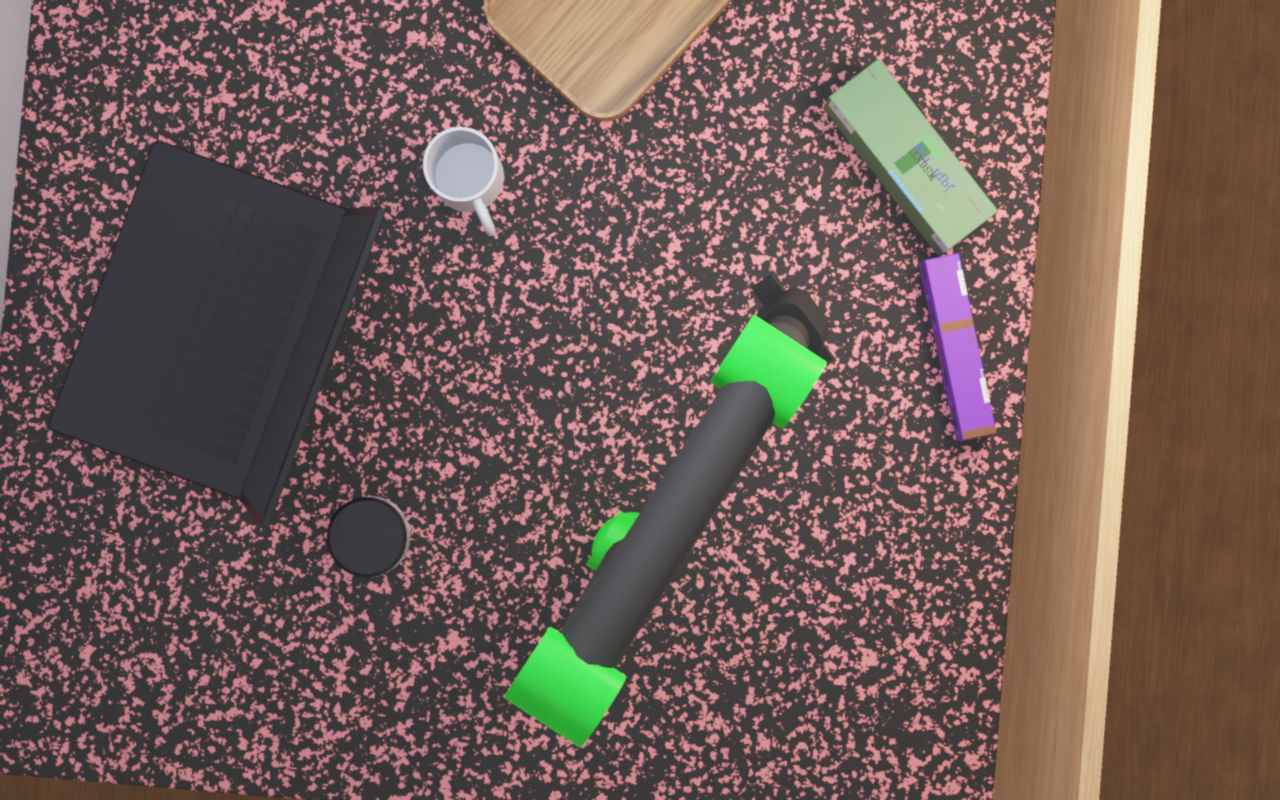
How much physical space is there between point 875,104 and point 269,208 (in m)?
0.650

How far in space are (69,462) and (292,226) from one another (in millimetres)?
347

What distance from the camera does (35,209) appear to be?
2.153m

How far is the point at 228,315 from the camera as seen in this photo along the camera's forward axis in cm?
213.7

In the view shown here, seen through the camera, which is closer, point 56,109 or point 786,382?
point 786,382

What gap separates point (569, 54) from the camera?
215.4 centimetres

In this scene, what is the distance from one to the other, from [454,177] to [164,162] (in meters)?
0.309

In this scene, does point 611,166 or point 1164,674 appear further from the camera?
point 1164,674

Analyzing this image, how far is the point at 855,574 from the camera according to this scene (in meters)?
2.141

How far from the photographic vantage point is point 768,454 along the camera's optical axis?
2.145 meters

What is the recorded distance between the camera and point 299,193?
2141mm

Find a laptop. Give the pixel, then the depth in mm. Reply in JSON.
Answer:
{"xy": [215, 325], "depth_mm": 2138}

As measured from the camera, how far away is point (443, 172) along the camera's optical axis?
2.150 metres

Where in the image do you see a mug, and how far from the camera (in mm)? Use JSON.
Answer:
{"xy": [465, 172], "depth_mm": 2150}

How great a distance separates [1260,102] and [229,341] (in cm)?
158.2

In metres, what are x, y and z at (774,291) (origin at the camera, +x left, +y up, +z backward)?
(-0.120, 0.097, -1.789)

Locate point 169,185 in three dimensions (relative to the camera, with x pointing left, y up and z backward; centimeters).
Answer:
(50.2, 22.9, -214.2)

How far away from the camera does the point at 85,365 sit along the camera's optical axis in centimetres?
213.7

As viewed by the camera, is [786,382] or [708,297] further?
[708,297]
